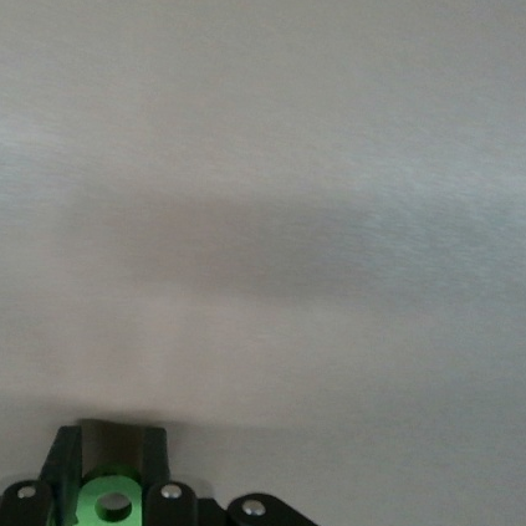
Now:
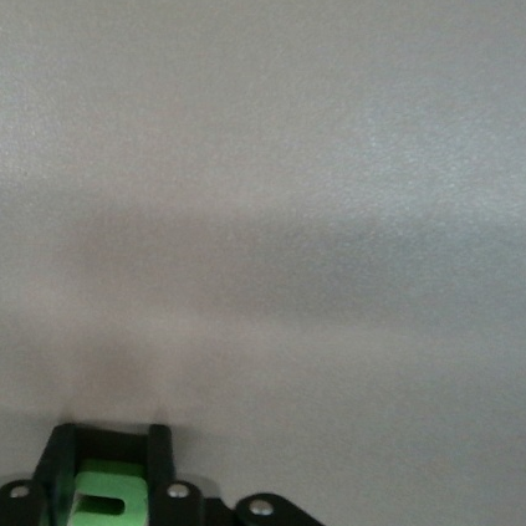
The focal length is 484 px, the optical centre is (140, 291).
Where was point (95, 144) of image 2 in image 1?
[339, 435]
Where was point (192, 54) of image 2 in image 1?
[435, 366]
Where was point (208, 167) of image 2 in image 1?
[439, 457]
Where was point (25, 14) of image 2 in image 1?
[288, 327]
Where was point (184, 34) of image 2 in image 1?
[430, 350]
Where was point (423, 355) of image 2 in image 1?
out of view
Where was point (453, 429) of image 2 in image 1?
out of view
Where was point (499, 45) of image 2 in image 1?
out of view
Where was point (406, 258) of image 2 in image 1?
out of view
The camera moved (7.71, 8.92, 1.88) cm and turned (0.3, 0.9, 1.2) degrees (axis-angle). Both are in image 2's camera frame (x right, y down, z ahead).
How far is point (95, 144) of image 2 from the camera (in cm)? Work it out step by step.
Match in image 1: (339, 435)
Lens distortion: small
With the camera's turn undone = (339, 435) rotated by (-0.3, -0.9, -1.2) degrees = (333, 433)
Parallax in y = 433 - 144 = 289 px
Pixels from centre = 433 - 291 = 142 px
Depth = (focal length × move down - pixels from centre × move ahead) / parallax = (484 × 8.92 - 142 × 1.88) / 289 = (4317.28 - 266.96) / 289 = 4050.32 / 289 = 14.0 cm
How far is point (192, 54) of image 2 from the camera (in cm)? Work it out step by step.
Match in image 1: (435, 366)
Lens distortion: small
With the camera's turn undone = (435, 366) rotated by (-0.3, -0.9, -1.2) degrees = (426, 362)
Parallax in y = 362 - 54 = 308 px
Pixels from centre = 362 - 291 = 71 px
Depth = (focal length × move down - pixels from centre × move ahead) / parallax = (484 × 8.92 - 71 × 1.88) / 308 = (4317.28 - 133.48) / 308 = 4183.8 / 308 = 13.6 cm
